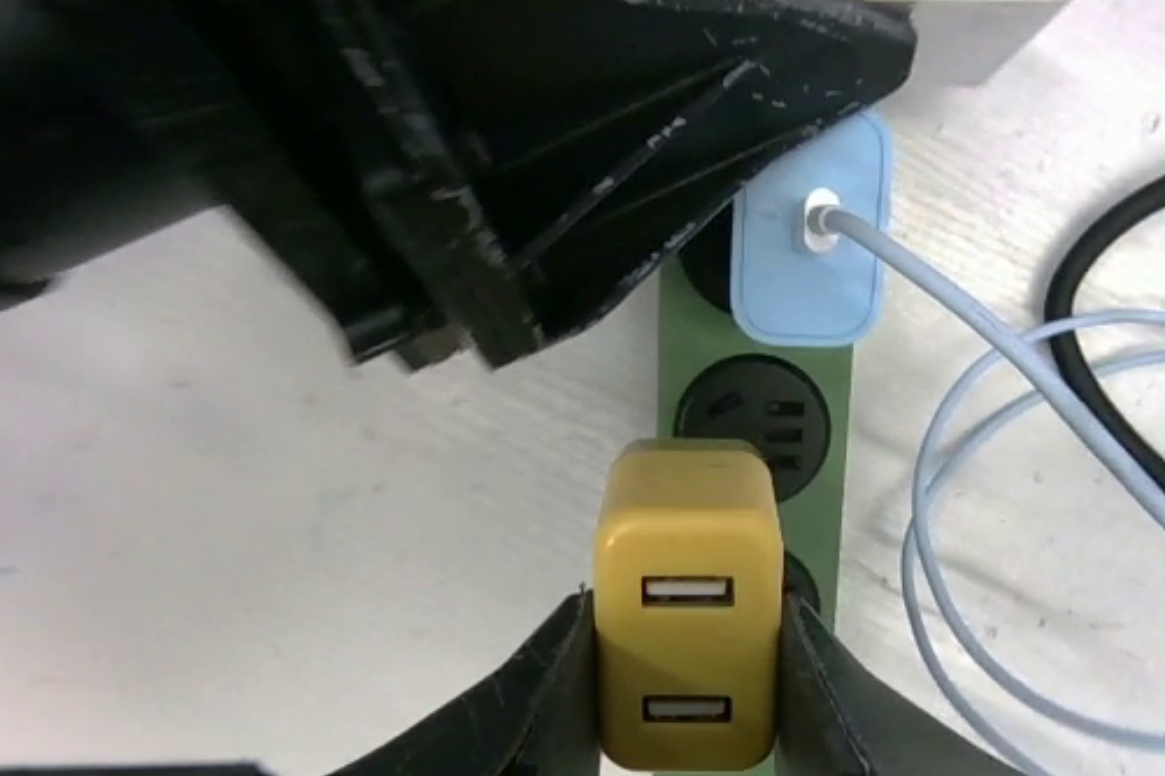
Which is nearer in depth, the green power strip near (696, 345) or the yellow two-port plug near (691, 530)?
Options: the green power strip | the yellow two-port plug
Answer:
the yellow two-port plug
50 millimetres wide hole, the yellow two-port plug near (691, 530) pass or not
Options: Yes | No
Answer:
Yes
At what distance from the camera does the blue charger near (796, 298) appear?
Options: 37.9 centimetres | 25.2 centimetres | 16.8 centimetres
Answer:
16.8 centimetres
